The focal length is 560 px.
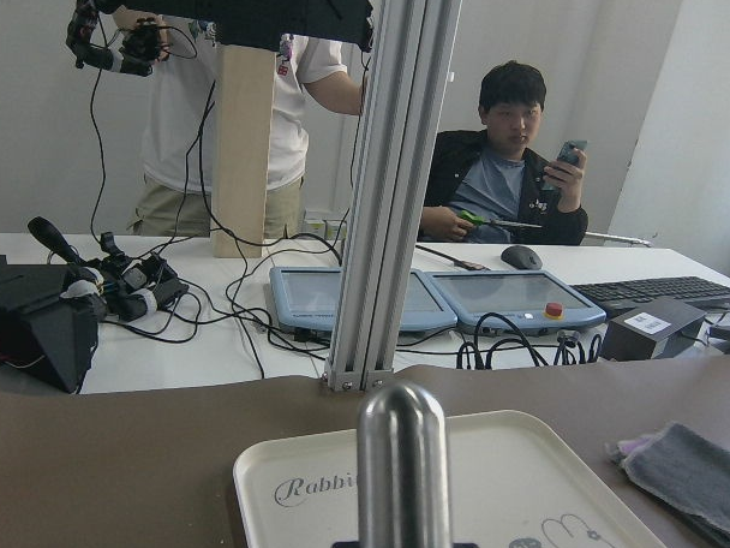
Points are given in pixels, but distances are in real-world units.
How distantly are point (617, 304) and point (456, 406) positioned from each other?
68.5cm

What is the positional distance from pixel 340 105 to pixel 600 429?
1176mm

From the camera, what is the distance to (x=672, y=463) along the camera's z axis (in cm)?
53.1

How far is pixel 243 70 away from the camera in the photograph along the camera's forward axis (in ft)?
3.22

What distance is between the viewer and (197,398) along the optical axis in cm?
53.2

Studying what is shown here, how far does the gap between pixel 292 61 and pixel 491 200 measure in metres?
0.72

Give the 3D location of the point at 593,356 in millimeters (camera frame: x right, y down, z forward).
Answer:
(342, 123, 835)

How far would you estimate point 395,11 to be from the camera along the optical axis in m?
0.44

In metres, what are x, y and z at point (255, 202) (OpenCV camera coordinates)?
(-0.215, -0.140, 1.093)

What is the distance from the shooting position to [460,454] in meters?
0.51

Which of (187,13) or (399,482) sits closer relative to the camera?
(399,482)

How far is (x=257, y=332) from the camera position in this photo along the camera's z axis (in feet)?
2.86

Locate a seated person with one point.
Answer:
(516, 154)

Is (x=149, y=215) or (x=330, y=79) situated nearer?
(x=149, y=215)

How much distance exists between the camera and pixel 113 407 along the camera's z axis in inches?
19.82

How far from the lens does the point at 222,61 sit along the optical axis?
96.8 cm

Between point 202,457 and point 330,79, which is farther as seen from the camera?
point 330,79

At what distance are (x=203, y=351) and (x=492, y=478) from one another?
18.55 inches
